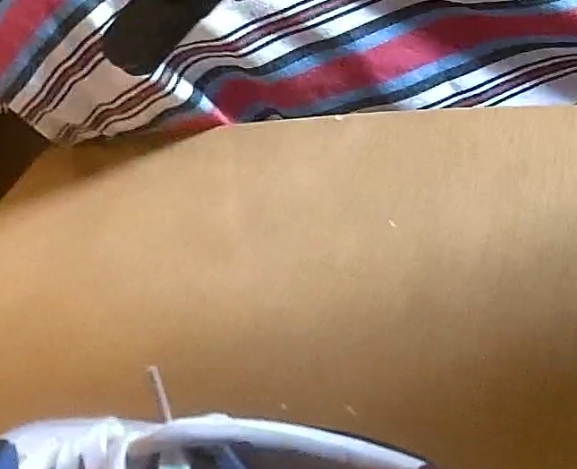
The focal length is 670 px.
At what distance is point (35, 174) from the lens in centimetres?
60.8

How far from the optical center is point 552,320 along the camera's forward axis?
0.284 meters

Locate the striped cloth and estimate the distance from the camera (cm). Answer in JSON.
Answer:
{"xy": [435, 23], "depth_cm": 53.2}

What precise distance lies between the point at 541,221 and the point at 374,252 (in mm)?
92

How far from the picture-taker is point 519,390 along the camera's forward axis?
265 mm

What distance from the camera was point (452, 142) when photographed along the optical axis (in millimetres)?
400

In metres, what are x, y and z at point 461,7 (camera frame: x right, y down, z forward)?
(0.150, -0.186, 0.523)

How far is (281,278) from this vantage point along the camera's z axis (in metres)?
0.372

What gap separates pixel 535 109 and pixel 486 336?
170 millimetres

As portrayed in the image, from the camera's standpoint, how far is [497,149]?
380mm

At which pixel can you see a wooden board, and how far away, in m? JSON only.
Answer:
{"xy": [301, 274], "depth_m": 0.369}

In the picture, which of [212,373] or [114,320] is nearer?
[212,373]

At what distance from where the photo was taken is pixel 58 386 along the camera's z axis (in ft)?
1.224

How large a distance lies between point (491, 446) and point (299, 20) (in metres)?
0.359

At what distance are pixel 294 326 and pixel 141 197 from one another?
0.205 meters

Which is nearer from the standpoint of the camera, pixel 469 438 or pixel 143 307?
pixel 469 438

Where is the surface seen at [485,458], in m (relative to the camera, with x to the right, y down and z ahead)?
(0.082, 0.085, 0.249)

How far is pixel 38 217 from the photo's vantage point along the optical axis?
1.765 ft

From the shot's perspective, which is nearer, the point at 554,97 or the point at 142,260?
the point at 142,260
